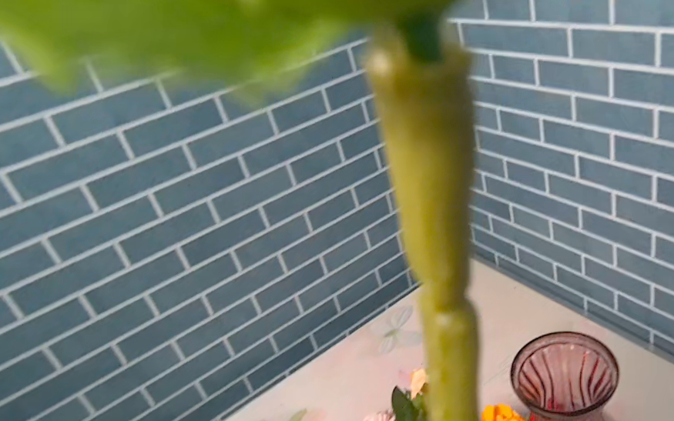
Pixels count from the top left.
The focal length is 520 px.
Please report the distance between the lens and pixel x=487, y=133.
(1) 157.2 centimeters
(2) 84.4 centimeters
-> 2
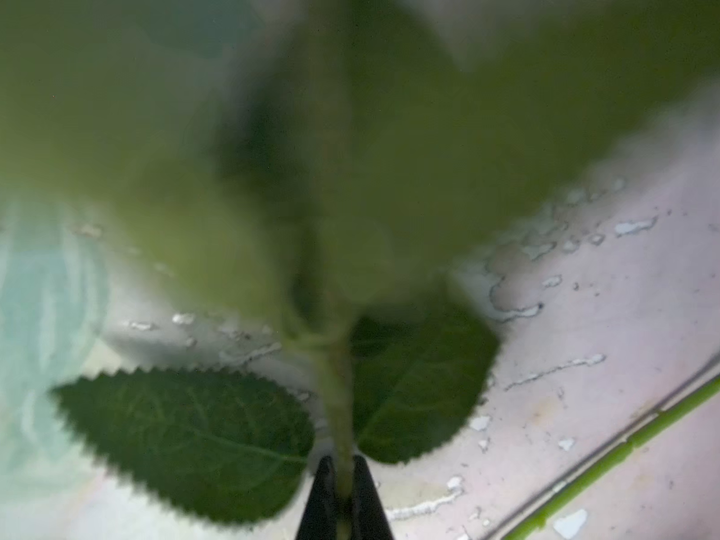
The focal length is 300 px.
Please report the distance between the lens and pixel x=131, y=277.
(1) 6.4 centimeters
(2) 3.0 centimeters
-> 1
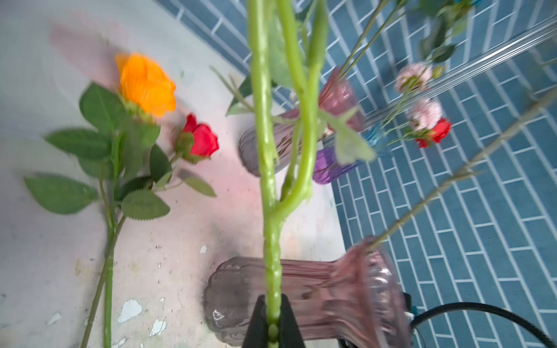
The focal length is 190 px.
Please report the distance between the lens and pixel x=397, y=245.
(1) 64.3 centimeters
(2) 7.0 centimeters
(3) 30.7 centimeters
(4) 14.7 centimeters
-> 1
